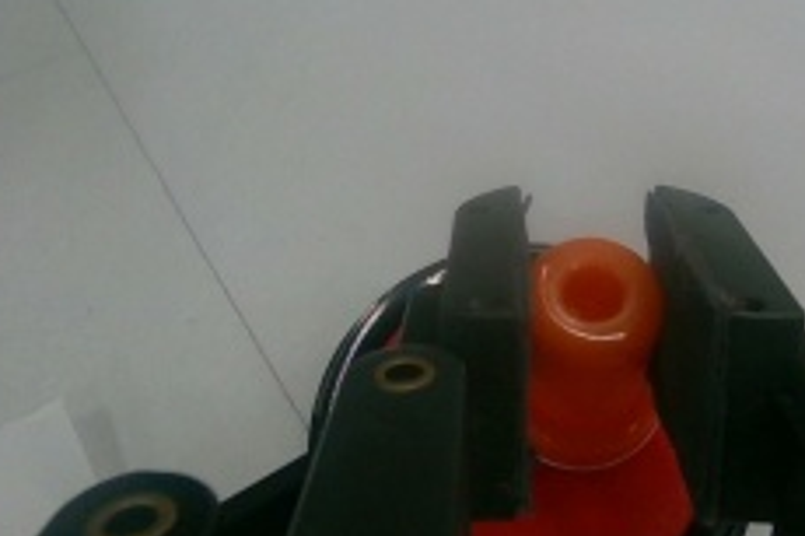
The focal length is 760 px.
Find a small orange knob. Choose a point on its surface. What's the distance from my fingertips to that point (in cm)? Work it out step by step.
Where the fingertips would meet: at (580, 257), depth ≈ 11.2 cm
Small orange knob: at (596, 292), depth ≈ 9.4 cm
Ahead = object depth − fingertip depth = 9.4 − 11.2 = -1.8 cm
Right of the fingertips ≈ 0.1 cm
Down from the fingertips ≈ 0.3 cm
Distance = √(ahead² + right² + down²) = √((-1.8)² + 0.1² + 0.3²) = 1.8 cm
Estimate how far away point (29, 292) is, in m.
0.146
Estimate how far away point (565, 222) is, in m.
0.159
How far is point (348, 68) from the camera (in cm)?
18.9
